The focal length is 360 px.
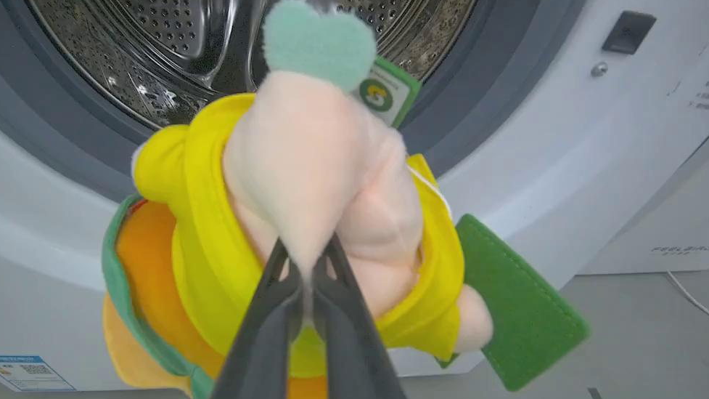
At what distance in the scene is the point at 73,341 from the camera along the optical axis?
1.015 feet

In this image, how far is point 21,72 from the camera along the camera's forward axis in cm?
18.6

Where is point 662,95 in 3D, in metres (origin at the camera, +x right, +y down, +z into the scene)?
(0.188, -0.063, 0.234)

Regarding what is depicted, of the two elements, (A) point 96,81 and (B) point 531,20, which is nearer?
(B) point 531,20

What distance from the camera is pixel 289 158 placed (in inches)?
3.73

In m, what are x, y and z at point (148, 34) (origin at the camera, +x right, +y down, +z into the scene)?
(-0.300, -0.240, 0.490)

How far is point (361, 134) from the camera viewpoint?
10.2 cm

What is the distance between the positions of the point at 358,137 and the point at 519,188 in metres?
0.228

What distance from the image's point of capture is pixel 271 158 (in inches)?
3.75

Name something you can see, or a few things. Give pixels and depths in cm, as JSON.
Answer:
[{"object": "plush toy", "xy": [304, 237], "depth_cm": 9.2}]

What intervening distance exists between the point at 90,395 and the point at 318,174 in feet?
1.761

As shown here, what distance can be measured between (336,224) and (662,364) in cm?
81.5

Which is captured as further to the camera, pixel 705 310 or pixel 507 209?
pixel 705 310

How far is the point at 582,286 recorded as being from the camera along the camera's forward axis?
2.440 feet

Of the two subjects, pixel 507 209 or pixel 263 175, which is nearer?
pixel 263 175

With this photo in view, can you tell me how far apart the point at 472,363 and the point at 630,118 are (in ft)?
1.259

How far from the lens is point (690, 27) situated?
0.705 ft

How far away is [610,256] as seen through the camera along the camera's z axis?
70.3cm
